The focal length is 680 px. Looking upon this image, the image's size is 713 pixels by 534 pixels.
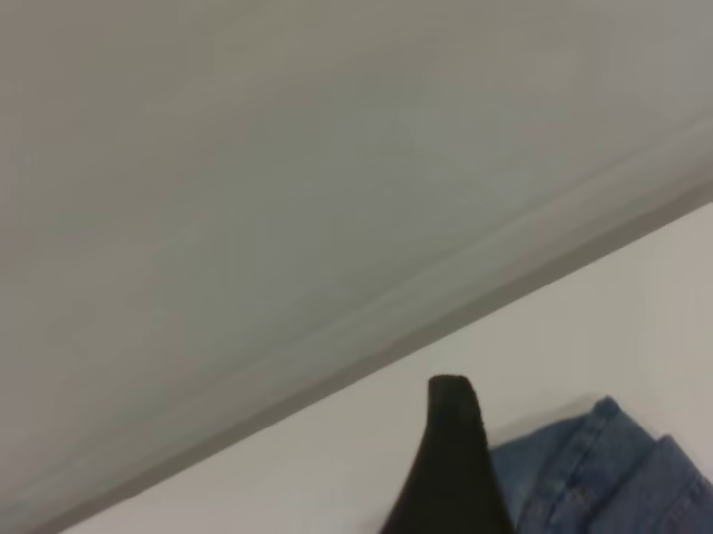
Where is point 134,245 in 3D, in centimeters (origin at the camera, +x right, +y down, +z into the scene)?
(-17.3, -2.3, 51.7)

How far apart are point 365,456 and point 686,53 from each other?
494 mm

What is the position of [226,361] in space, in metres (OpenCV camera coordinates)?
(-0.138, 0.086, 0.685)

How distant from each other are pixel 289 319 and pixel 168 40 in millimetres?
332

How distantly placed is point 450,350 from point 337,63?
358 mm

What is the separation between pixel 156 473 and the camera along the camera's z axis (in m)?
0.712

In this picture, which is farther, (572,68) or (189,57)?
(572,68)

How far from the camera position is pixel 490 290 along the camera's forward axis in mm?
787

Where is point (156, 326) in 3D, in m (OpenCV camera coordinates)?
(-0.181, 0.045, 0.598)

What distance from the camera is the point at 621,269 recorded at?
0.752m

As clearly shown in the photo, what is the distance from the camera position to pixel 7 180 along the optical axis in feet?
1.416

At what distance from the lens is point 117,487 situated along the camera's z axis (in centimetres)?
71.2

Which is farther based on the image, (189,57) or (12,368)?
(12,368)

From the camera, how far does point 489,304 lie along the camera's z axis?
779mm

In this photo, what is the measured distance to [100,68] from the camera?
39.9 centimetres

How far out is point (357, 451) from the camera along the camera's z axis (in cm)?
68.2

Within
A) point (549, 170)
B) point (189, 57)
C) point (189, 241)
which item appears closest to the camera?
point (189, 57)

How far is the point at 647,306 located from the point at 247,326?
0.416 metres

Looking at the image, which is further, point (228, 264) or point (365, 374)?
point (365, 374)

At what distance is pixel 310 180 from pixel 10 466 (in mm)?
404

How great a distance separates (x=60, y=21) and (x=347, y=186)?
258 millimetres

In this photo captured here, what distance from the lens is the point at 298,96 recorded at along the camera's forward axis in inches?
18.80

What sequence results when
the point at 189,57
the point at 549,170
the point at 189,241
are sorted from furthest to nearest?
the point at 549,170
the point at 189,241
the point at 189,57
